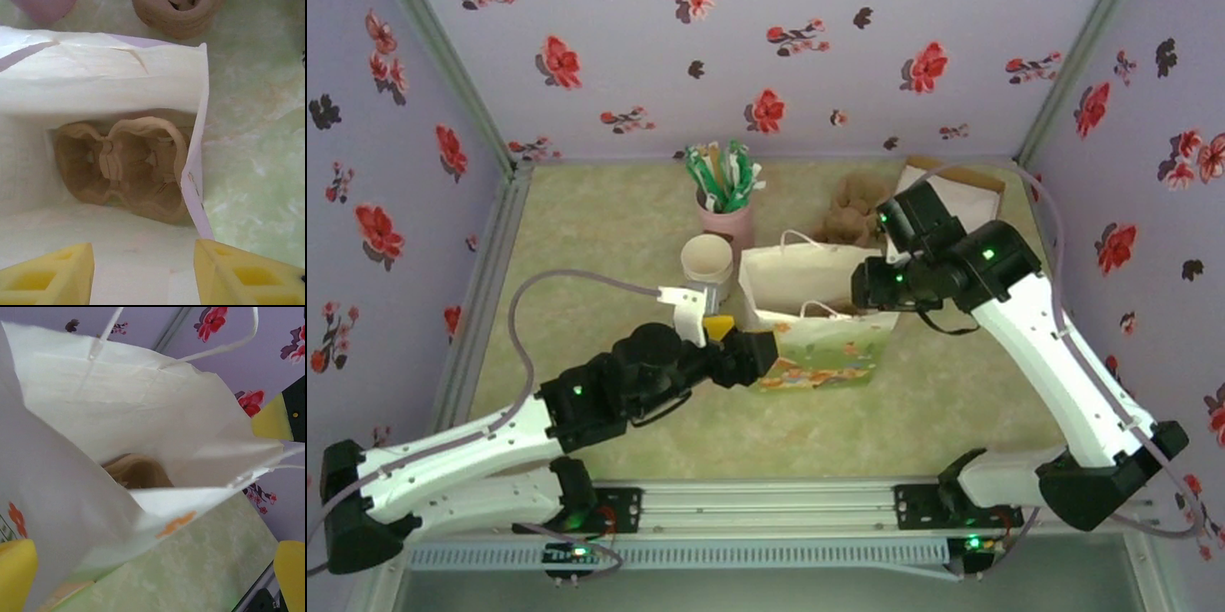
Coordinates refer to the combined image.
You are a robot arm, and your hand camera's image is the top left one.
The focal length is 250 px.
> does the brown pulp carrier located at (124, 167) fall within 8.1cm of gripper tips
no
